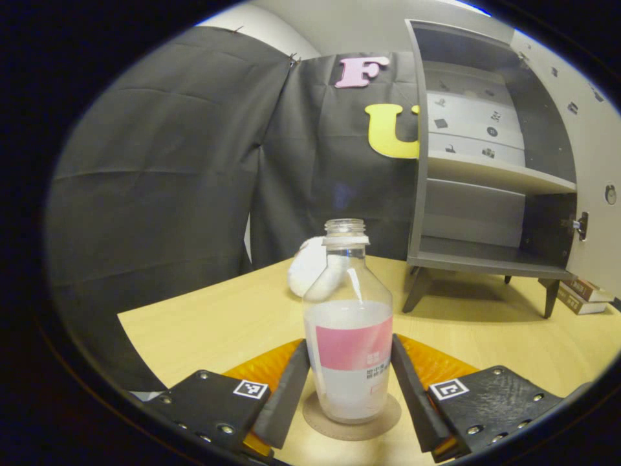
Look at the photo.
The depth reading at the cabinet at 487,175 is 317 mm.
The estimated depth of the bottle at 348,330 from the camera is 98 mm.
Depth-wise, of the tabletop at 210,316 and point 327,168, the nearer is the tabletop at 210,316.
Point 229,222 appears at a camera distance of 1015 mm.
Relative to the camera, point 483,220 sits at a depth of 472 mm.
